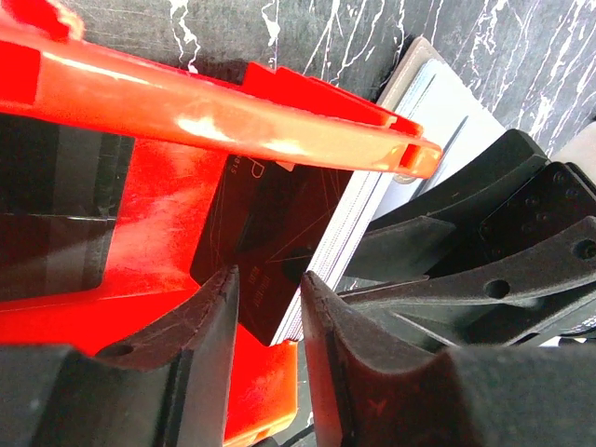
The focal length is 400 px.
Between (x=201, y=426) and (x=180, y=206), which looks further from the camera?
(x=180, y=206)

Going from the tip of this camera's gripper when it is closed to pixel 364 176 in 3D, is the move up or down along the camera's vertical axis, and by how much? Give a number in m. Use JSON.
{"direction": "up", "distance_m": 0.035}

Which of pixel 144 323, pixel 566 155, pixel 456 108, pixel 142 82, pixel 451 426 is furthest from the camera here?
pixel 456 108

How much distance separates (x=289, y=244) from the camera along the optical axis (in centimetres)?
15.0

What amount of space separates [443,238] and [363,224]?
7.4 centimetres

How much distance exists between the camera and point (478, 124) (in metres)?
0.271

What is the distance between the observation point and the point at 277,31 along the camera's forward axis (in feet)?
0.499

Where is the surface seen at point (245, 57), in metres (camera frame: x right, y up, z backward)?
(-0.020, 0.062, -0.149)

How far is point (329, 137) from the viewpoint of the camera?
92 mm

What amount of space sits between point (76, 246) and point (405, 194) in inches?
7.36

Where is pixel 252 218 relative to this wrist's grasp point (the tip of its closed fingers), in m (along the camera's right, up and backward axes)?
(-0.007, 0.021, -0.010)

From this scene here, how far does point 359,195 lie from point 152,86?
0.092m

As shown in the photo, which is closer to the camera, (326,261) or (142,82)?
(142,82)

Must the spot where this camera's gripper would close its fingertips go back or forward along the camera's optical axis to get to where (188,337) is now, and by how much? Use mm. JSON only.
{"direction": "back", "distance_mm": 67}

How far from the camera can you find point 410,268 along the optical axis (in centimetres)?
22.4

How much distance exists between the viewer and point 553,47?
0.974 feet

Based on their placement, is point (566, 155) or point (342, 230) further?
point (566, 155)

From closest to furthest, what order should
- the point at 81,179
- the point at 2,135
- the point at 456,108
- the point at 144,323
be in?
the point at 2,135 → the point at 81,179 → the point at 144,323 → the point at 456,108

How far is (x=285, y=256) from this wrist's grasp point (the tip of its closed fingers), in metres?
0.010

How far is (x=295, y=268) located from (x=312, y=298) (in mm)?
38

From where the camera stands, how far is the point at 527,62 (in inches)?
11.24

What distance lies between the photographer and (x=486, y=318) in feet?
0.616

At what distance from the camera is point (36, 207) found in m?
0.129

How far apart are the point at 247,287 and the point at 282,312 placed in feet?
0.064

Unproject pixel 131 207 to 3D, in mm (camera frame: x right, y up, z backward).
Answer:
(-64, 6, -151)

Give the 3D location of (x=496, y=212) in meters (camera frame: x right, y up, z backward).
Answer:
(0.097, 0.005, -0.203)

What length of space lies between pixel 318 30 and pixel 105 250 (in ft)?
0.402
